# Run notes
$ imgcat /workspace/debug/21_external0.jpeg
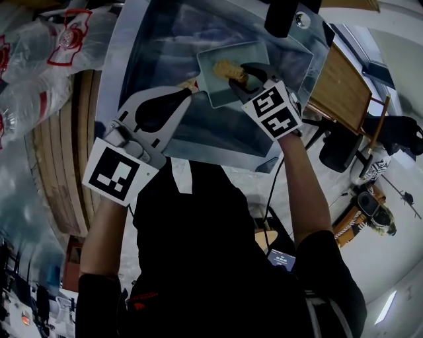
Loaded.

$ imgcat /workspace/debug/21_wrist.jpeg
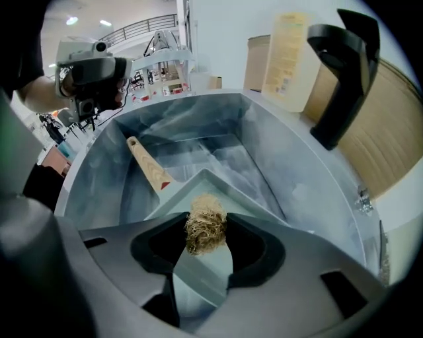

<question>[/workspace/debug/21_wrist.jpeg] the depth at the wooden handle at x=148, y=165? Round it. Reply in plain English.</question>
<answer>Roughly 17 cm from the viewpoint.</answer>
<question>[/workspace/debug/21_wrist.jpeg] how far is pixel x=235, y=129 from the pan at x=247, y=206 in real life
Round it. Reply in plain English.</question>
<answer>24 cm or so.</answer>
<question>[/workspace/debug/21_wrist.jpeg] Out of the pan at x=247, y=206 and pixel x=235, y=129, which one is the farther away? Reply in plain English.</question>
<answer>Pixel x=235, y=129 lies farther out.</answer>
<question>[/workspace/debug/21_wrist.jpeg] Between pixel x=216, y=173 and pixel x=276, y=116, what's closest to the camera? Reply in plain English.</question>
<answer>Looks like pixel x=276, y=116.</answer>
